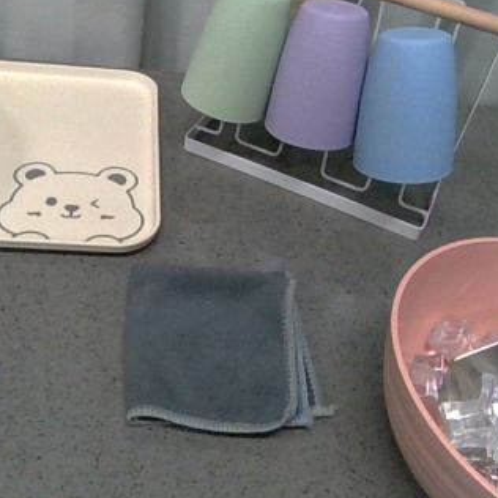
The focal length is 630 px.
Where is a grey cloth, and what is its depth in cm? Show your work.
Pixel: (215, 349)
Endpoints: (123, 343), (309, 357)
Size in pixels = √((309 − 123)² + (357 − 343)²) = 187 px
Physical size ≈ 12.4 cm
Distance from the camera = focal length × physical size ÷ size in pixels = 630 × 12.4 ÷ 187 = 41.8 cm
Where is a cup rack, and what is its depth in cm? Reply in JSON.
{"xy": [323, 177], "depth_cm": 57.5}
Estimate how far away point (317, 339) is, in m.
0.442
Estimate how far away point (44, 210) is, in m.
0.512
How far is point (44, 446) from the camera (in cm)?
35.4
